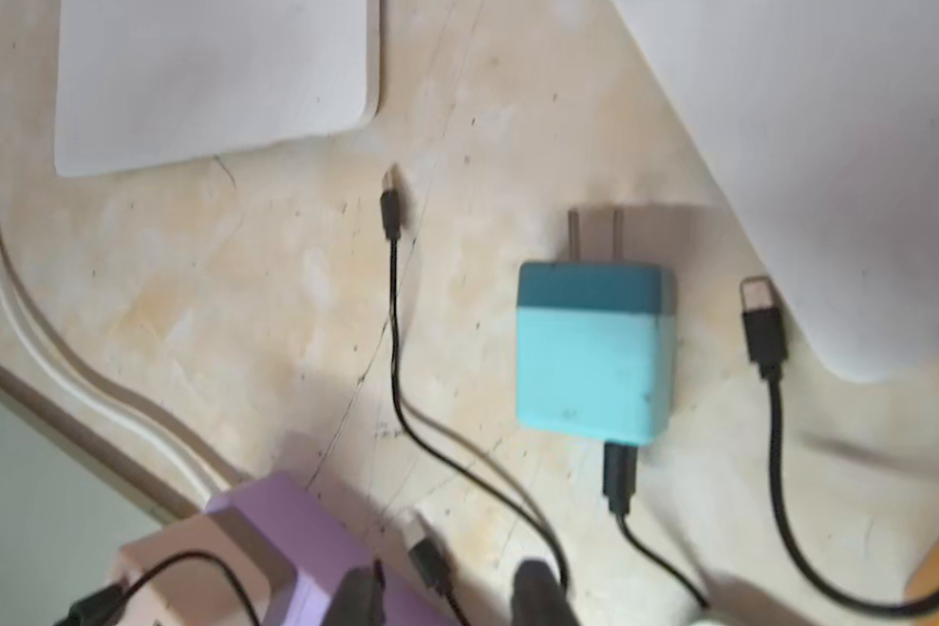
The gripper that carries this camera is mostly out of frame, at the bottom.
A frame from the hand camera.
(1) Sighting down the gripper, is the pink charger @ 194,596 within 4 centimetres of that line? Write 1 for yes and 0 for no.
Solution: 0
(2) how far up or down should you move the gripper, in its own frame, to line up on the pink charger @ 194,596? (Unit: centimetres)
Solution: The up/down move of the end effector in its own frame that lines it up with the pink charger @ 194,596 is 8.2 centimetres down.
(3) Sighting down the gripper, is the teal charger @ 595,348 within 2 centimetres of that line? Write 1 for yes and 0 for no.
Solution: 0
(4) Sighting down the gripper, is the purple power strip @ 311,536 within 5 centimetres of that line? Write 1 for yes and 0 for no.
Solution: 0
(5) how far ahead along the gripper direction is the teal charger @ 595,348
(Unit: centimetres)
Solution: The approach-axis offset between the TCP and the teal charger @ 595,348 is 8.4 centimetres.
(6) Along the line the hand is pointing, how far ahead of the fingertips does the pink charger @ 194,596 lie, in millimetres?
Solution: The fingertips would come level with the pink charger @ 194,596 after a forward move of 65 millimetres.
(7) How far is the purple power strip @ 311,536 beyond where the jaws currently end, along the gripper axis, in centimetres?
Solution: Looking down the gripper's axis, the fingertips are behind the purple power strip @ 311,536 by 10.3 centimetres.
